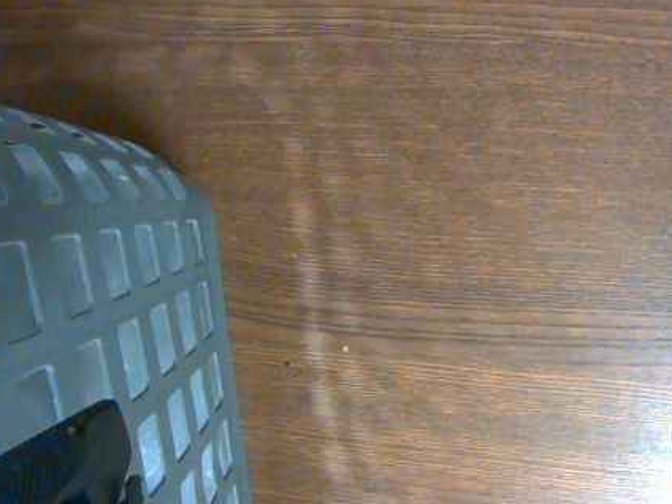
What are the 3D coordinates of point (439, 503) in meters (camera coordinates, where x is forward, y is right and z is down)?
(0.304, 0.063, 0.150)

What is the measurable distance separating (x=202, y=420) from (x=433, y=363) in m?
0.127

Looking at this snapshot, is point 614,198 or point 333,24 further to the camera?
point 333,24

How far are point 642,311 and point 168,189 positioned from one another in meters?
0.252

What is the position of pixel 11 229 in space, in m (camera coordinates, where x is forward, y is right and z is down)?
(0.150, -0.089, -0.006)

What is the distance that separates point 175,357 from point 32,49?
218mm

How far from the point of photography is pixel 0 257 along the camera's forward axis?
0.145 m

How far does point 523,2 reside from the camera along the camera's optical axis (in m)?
0.254

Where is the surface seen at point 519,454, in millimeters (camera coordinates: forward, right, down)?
(288, 106, 117)

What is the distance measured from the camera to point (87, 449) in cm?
8.2

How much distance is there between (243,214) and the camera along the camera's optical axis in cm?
30.6

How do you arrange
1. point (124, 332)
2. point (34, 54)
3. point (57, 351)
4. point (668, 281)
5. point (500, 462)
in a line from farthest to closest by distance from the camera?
point (34, 54) > point (500, 462) > point (668, 281) > point (124, 332) > point (57, 351)

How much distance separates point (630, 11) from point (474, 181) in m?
0.114

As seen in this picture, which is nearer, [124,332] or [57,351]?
[57,351]

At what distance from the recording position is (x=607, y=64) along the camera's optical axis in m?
0.248

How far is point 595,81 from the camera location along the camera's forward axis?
251mm

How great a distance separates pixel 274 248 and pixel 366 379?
94 millimetres

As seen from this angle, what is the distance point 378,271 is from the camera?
29.2cm

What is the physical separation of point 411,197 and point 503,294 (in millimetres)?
74

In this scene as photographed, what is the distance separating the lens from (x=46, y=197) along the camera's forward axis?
16.8 centimetres

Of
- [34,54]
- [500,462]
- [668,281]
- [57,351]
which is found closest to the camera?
[57,351]

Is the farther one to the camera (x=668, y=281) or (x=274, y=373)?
(x=274, y=373)

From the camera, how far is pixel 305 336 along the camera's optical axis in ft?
1.012
